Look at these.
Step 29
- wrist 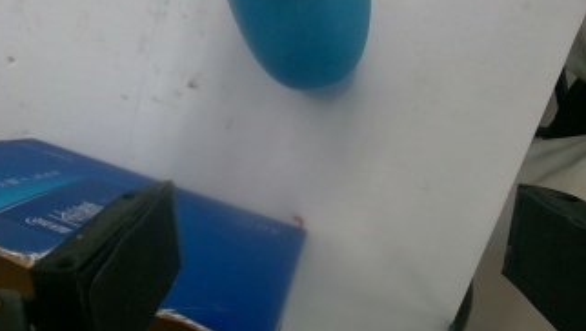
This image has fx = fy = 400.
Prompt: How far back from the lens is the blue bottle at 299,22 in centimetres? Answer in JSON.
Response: {"result_cm": 13.3}

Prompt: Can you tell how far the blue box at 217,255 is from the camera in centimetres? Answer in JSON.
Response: {"result_cm": 23.1}

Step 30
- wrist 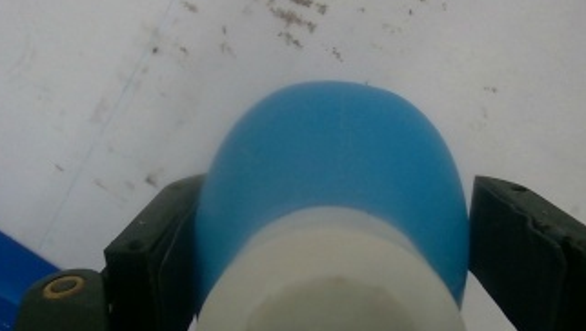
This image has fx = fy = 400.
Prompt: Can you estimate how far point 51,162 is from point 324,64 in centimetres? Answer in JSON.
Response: {"result_cm": 17.5}

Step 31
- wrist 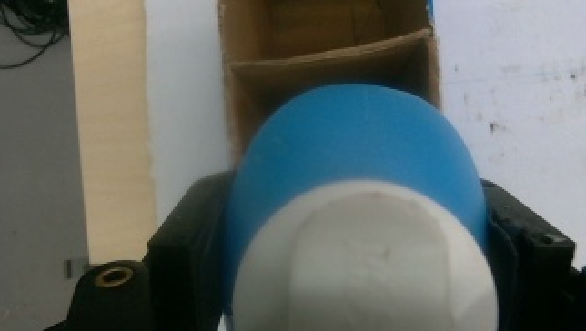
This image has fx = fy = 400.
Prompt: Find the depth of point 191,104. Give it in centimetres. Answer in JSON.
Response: {"result_cm": 37.1}

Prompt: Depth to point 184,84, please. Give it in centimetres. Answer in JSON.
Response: {"result_cm": 37.3}

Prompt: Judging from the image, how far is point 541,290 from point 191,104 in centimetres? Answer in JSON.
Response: {"result_cm": 34.0}

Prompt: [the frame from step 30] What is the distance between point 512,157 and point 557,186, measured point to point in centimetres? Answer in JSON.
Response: {"result_cm": 3.2}

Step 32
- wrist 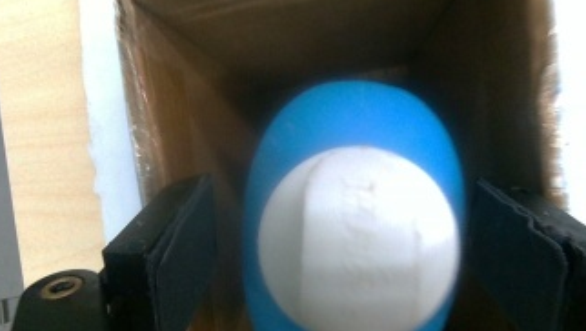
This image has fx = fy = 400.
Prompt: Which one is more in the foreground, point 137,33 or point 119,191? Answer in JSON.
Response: {"result": "point 137,33"}

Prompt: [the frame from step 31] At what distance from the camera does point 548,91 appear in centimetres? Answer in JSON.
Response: {"result_cm": 32.3}

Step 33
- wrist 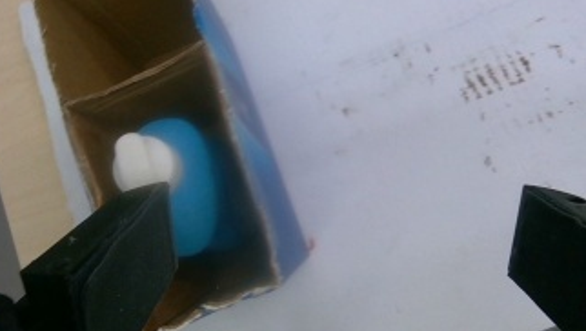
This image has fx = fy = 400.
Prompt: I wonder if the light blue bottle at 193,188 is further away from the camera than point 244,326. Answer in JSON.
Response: {"result": false}

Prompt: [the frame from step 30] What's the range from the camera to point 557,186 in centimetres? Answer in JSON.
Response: {"result_cm": 22.1}

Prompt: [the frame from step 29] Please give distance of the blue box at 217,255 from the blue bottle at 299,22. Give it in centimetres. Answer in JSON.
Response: {"result_cm": 14.7}

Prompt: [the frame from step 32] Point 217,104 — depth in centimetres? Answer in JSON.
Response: {"result_cm": 14.9}

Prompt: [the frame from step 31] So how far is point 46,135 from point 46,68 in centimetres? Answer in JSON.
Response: {"result_cm": 19.5}

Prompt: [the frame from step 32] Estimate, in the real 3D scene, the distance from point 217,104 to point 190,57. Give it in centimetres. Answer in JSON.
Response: {"result_cm": 2.6}

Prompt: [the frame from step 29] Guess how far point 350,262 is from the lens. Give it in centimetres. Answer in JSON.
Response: {"result_cm": 31.7}

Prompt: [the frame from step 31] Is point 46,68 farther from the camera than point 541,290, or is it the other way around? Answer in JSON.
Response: {"result": "point 46,68"}

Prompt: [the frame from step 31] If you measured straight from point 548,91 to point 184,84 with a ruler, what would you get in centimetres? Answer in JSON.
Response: {"result_cm": 31.8}

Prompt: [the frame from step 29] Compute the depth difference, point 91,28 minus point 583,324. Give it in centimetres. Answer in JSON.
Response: {"result_cm": 24.3}

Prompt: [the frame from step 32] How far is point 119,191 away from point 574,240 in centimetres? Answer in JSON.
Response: {"result_cm": 27.7}

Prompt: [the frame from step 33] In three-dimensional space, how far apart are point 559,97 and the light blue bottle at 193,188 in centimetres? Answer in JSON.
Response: {"result_cm": 35.3}

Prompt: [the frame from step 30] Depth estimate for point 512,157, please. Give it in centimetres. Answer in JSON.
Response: {"result_cm": 22.1}

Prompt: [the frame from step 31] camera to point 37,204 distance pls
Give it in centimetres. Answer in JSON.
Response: {"result_cm": 117.0}

